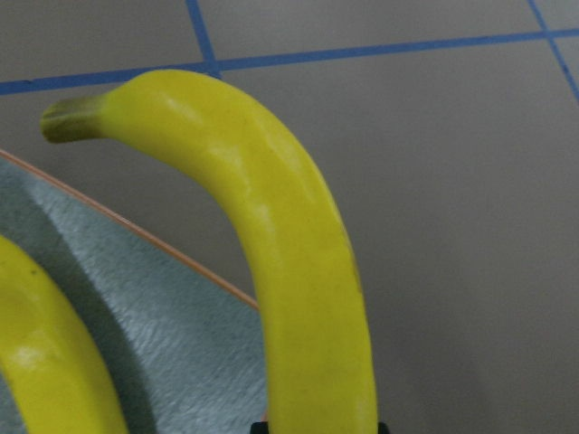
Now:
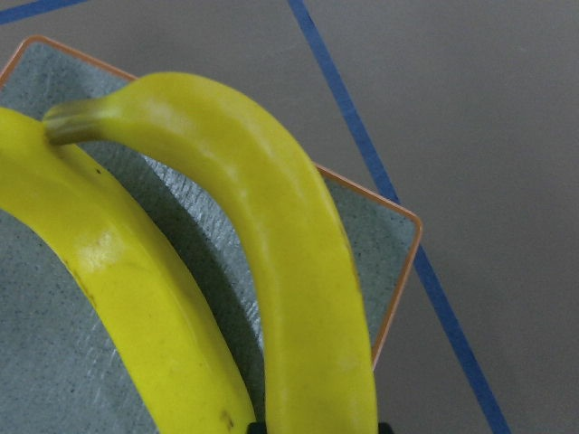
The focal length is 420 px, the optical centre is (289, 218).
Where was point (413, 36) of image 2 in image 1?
hidden
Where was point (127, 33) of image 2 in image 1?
[35, 132]
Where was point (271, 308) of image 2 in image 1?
moved
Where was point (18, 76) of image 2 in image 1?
out of view
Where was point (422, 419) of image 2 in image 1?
out of view
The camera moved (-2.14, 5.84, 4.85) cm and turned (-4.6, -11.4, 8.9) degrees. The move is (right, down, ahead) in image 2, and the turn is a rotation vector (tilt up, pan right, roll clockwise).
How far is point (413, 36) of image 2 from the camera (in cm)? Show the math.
In image 1: hidden, so can't triangulate
Depth ≈ 29.5 cm
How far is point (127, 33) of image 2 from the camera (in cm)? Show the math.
In image 1: (35, 132)
Lens distortion: small
Corrected for the turn = (35, 132) rotated by (4.6, 11.4, -8.9) degrees = (123, 137)
Disparity in y = 137 - 33 = 104 px
Pixels from centre = 137 - 218 = -81 px
Depth = (focal length · move down - pixels from centre · move ahead) / disparity = (420 · 5.84 - (-81) · 4.85) / 104 = (2452.8 - (-392.85)) / 104 = 2845.65 / 104 = 27.4 cm
